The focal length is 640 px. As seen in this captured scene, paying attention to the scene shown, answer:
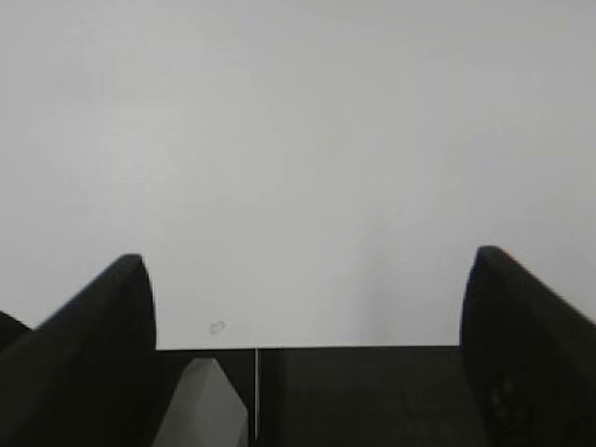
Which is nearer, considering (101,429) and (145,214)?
(101,429)

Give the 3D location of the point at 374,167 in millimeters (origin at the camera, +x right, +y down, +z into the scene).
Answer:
(39, -29, 328)

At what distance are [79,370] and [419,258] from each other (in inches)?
10.22

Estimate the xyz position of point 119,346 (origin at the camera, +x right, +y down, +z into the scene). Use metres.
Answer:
(-0.027, 0.019, 0.101)

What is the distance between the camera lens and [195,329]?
1.091ft

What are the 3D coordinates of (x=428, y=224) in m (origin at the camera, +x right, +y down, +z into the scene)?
(0.067, 0.000, 0.329)

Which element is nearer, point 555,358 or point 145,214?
point 555,358

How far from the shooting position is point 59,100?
32.6 cm

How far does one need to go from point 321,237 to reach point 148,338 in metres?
0.217

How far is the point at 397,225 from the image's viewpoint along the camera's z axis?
0.329m

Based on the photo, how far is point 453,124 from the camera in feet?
1.070

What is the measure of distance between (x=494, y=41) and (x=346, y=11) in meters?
0.077

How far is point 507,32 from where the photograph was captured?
1.059 feet

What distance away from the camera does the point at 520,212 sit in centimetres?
32.8

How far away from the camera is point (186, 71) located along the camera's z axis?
12.81 inches

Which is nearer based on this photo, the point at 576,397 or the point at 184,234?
the point at 576,397

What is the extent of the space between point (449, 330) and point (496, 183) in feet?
0.258

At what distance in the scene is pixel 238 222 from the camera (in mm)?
330

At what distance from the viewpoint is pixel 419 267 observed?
1.084 ft

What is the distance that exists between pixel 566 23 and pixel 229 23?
173 mm

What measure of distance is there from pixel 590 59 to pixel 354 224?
148 millimetres
